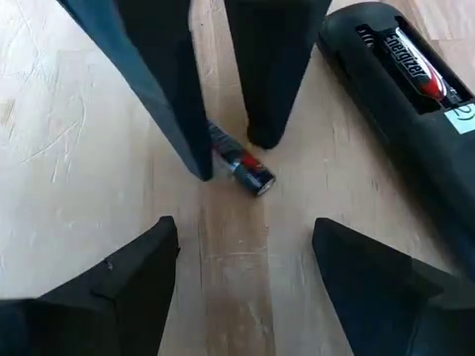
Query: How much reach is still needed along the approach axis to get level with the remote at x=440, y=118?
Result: Approx. 1.5 cm
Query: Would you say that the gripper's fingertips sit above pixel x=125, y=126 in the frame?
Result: No
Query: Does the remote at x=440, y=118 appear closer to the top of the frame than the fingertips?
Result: Yes
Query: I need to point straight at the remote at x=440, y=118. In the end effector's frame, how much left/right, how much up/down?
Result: Right by 6.6 cm / up by 3.7 cm
